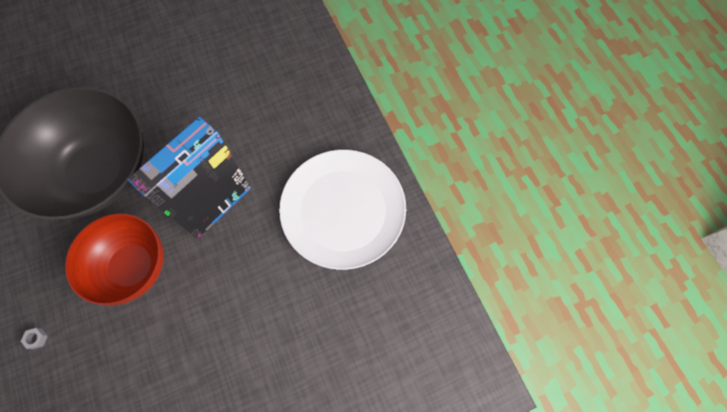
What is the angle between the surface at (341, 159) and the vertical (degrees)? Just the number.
64
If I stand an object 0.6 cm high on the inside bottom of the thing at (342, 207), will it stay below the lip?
yes
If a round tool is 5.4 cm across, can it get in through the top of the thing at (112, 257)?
yes
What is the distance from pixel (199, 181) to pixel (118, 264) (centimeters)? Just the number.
16.3
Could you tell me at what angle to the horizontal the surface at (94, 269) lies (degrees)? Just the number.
40
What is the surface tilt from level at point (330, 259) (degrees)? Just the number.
25
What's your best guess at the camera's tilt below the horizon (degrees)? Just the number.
71
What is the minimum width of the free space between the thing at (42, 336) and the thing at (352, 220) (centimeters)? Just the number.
27.9
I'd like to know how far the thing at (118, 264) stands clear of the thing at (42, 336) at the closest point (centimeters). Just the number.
6.4
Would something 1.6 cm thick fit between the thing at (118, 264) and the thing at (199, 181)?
yes
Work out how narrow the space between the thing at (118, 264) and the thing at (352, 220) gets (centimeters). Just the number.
13.2
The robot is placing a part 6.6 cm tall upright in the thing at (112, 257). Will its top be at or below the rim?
no
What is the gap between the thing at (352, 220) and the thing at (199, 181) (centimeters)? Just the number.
4.3
